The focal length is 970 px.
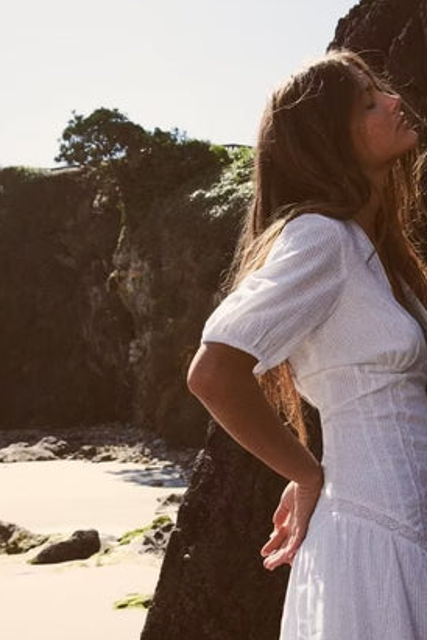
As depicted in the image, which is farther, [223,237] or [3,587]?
[223,237]

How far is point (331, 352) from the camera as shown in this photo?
1.93 metres

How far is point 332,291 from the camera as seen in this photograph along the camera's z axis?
6.25 ft

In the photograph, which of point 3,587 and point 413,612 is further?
point 3,587

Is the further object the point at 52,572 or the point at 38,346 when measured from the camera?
the point at 38,346

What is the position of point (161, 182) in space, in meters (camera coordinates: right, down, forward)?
(-1.20, -3.14, 22.28)

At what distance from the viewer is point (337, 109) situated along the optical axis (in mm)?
2074

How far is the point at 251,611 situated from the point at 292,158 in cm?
176

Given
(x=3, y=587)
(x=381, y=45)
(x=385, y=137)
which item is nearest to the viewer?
(x=385, y=137)

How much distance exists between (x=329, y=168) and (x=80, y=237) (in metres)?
26.7

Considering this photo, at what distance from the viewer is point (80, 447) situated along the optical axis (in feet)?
69.8

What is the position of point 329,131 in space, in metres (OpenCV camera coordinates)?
(0.25, -0.40, 2.07)

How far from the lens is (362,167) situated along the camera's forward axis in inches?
82.9

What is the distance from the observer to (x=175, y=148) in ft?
73.0

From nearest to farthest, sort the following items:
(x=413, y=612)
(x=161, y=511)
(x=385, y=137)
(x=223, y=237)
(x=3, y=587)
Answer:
(x=413, y=612) → (x=385, y=137) → (x=3, y=587) → (x=161, y=511) → (x=223, y=237)

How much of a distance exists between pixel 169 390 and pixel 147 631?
18.0 m

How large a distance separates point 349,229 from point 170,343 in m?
19.2

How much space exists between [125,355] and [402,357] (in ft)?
78.7

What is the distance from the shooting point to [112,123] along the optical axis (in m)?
23.2

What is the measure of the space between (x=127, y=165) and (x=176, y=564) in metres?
20.0

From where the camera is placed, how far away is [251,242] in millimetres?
2159

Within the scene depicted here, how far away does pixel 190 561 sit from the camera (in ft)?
11.0

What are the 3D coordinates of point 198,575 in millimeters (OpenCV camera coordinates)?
(-51, 881, 3313)
